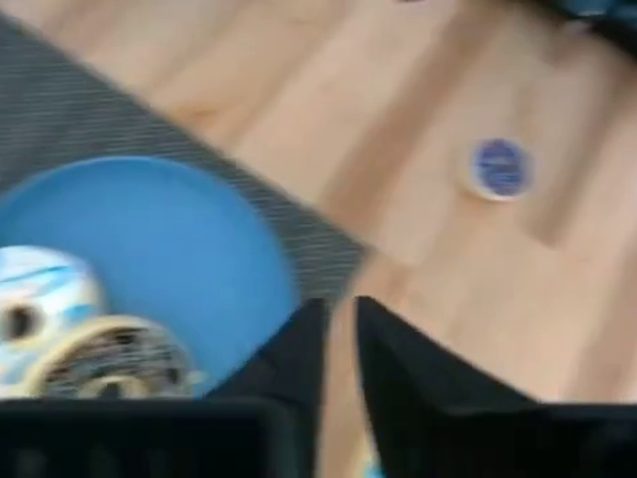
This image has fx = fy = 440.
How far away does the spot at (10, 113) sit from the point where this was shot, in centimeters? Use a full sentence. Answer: The spot at (10, 113) has a depth from the camera of 28.8 cm.
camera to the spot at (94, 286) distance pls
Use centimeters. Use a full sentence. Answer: Measured from the camera, the spot at (94, 286) is 26.1 cm away.
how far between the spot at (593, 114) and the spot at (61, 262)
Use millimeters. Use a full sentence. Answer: From the spot at (593, 114) to the spot at (61, 262) it is 422 mm.
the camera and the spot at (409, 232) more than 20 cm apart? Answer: Yes.
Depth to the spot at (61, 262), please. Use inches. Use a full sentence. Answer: From the lens, the spot at (61, 262) is about 9.2 in away.
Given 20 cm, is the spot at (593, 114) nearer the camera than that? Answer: No.
